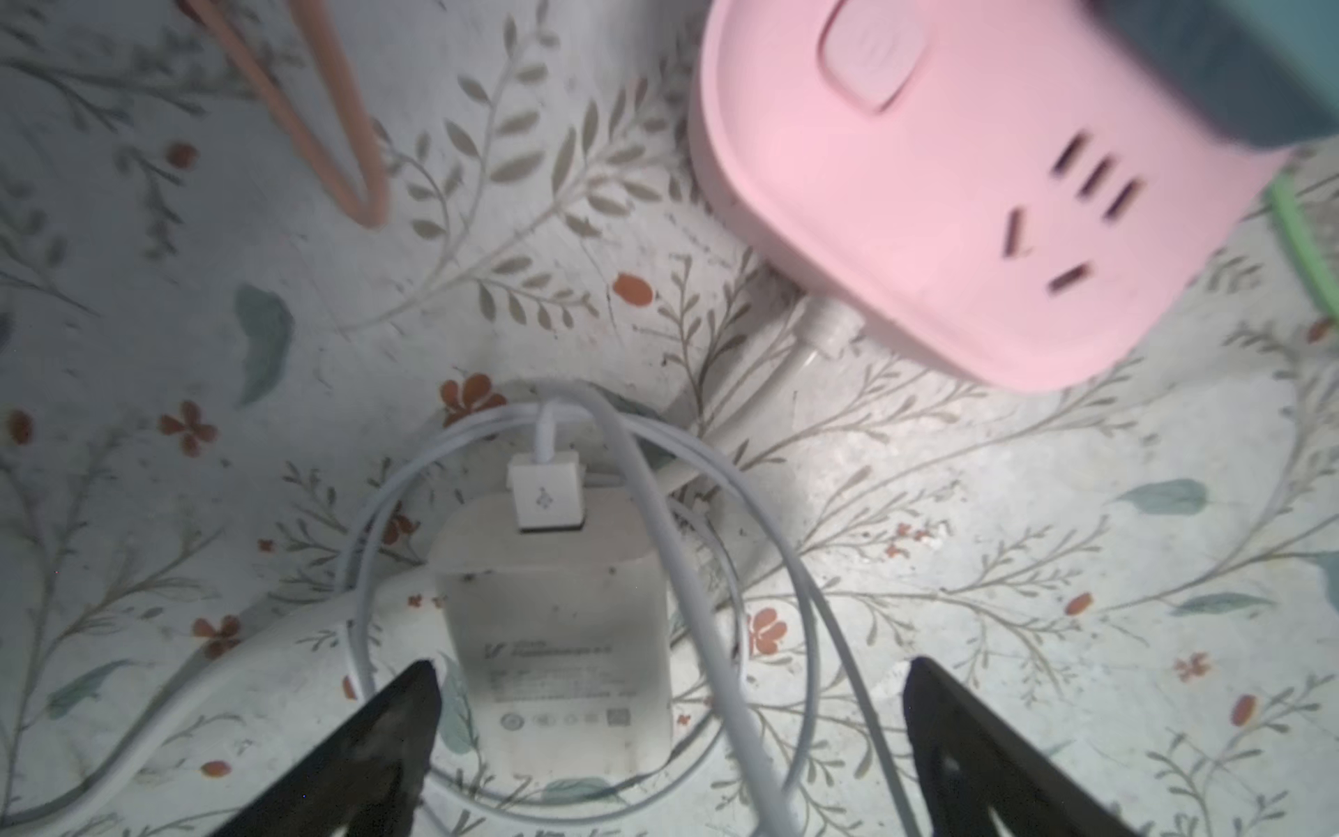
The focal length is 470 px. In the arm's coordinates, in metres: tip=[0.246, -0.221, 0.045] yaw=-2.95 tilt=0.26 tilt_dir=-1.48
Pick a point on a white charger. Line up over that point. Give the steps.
White charger: at (558, 637)
Spot straight below the gripper: (665, 670)
Error right in the picture: about -0.022 m
Error up in the picture: about 0.009 m
Picture right, in the arm's axes = (cos(yaw), sin(yaw)) = (cos(-2.95), sin(-2.95)) = (-0.982, -0.190)
Picture up, in the arm's axes = (-sin(yaw), cos(yaw)) = (0.190, -0.982)
Move = error right * picture right + error up * picture up = -0.022 * (-0.982, -0.190) + 0.009 * (0.190, -0.982) = (0.023, -0.005) m
Goal = tip + move = (0.246, -0.221) + (0.023, -0.005) = (0.269, -0.226) m
Length of the move = sqrt(0.023^2 + (-0.005)^2) = 0.024 m
Already lined up (within 0.02 m)? 0.024 >= 0.02, so no
